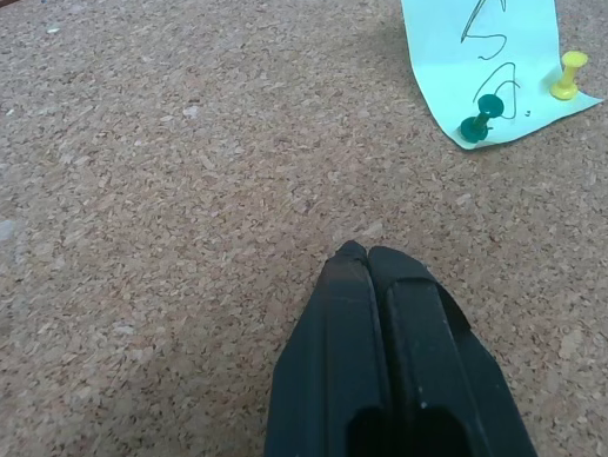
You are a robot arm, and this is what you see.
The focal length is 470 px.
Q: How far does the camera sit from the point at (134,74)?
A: roughly 137 millimeters
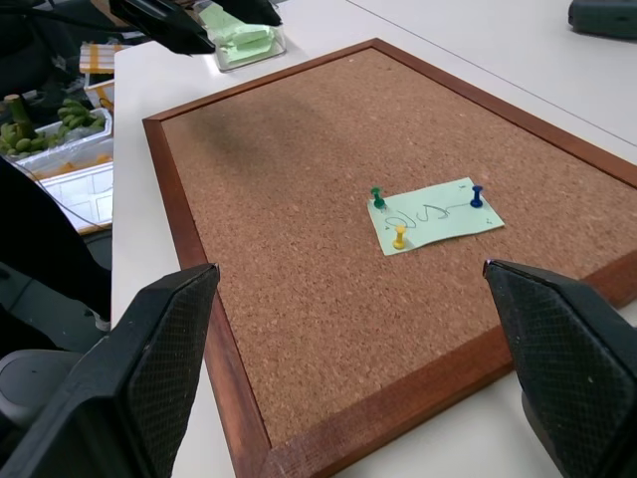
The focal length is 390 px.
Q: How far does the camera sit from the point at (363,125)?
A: roughly 339 millimeters
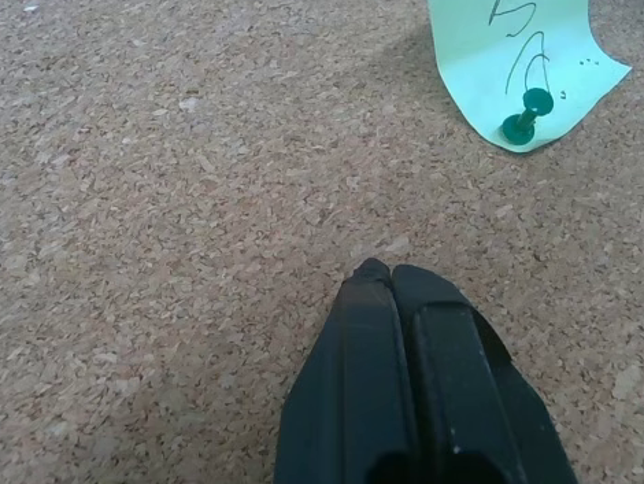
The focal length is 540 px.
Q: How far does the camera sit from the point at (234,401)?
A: roughly 93 millimeters
